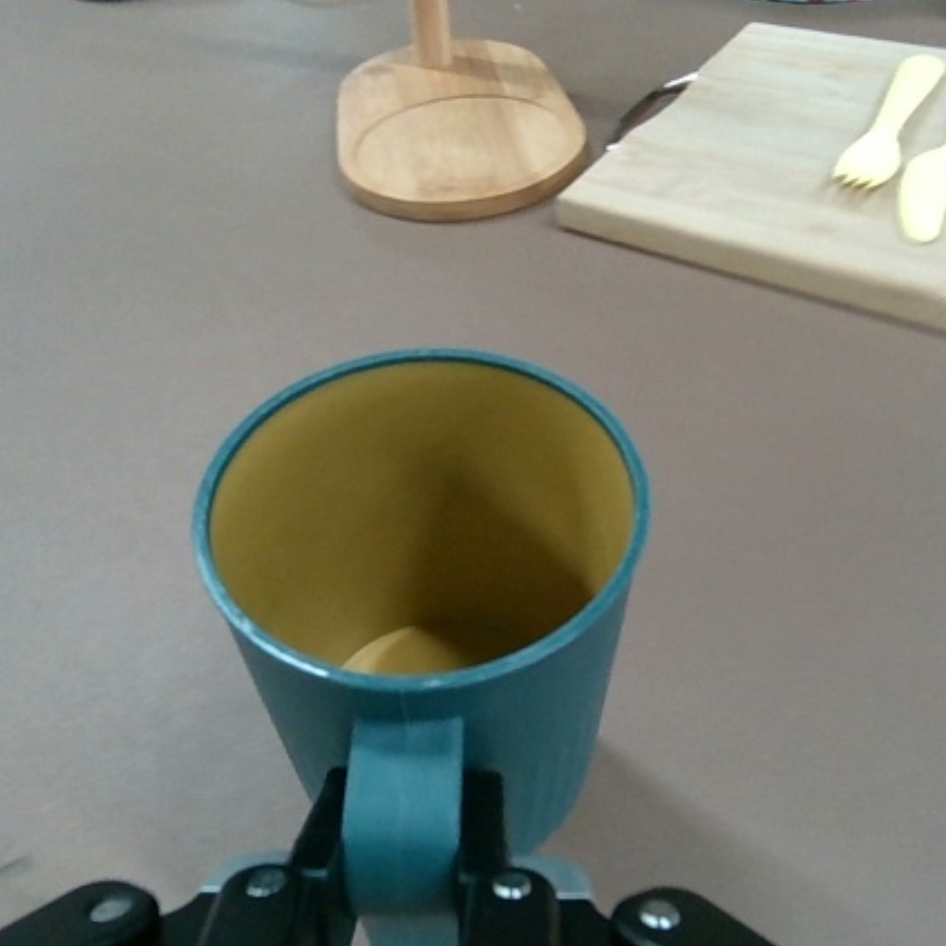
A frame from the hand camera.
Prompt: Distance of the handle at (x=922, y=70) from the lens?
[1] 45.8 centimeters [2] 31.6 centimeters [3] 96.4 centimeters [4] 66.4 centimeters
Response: [1] 45.8 centimeters

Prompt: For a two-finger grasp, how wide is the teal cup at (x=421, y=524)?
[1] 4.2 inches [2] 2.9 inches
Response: [2] 2.9 inches

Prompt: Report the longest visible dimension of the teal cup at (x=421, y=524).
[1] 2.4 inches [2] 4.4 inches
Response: [2] 4.4 inches

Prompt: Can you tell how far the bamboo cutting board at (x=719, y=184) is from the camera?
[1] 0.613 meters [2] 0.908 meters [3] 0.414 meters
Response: [3] 0.414 meters

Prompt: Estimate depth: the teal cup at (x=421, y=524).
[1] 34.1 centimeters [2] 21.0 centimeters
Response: [2] 21.0 centimeters

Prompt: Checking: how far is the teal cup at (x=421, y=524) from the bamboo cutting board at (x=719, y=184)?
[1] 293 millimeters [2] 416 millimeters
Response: [1] 293 millimeters

